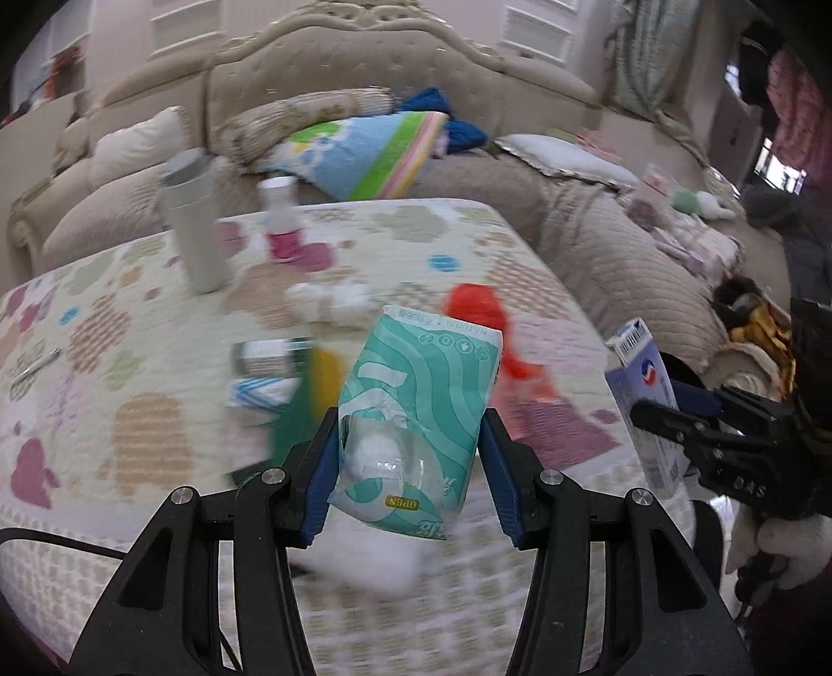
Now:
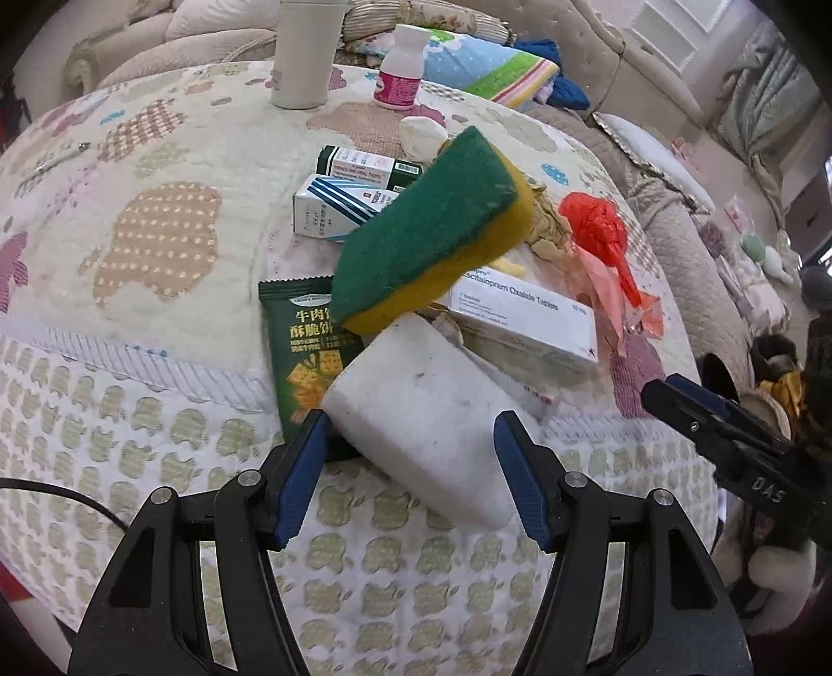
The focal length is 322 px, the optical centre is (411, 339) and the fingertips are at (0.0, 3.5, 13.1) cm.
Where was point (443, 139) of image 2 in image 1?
[321, 297]
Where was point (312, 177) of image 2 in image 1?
[233, 382]
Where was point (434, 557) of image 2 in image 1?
[388, 619]
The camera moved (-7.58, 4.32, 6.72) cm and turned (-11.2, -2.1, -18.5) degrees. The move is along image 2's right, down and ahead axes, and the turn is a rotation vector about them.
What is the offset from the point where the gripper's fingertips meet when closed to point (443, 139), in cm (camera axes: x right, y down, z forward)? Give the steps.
Match in image 1: (321, 297)
Lens distortion: too large to triangulate
Estimated depth: about 22.7 cm
Right of the camera: about 2.7 cm
Down from the camera: about -16.6 cm
Offset = (right, down, depth) - fingertips = (2.7, -16.6, 22.7) - (0.0, 3.5, 13.1) = (2.7, -20.1, 9.6) cm
Would the fingertips close on that exact spot? no
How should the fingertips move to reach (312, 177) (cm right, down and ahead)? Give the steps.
Match in image 1: (233, 382)
Lens distortion: too large to triangulate
Estimated depth: about 17.2 cm
Right of the camera: about -6.1 cm
Down from the camera: about -10.0 cm
Offset = (right, down, depth) - fingertips = (-6.1, -10.0, 17.2) - (0.0, 3.5, 13.1) = (-6.1, -13.5, 4.1) cm
Would the fingertips close on that exact spot? no
